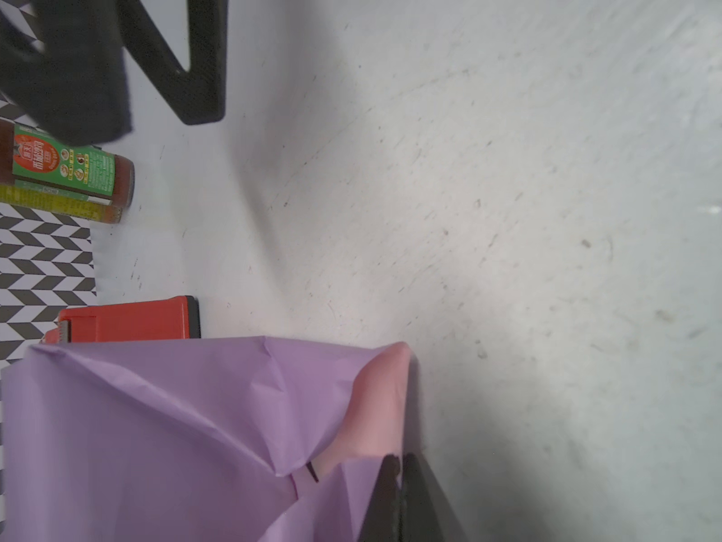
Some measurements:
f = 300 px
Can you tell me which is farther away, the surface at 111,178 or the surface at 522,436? The surface at 111,178
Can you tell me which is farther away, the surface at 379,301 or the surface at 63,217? The surface at 63,217
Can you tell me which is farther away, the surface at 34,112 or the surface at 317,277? The surface at 317,277
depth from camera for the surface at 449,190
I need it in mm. ~97 millimetres
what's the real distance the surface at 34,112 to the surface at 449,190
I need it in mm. ~111 millimetres
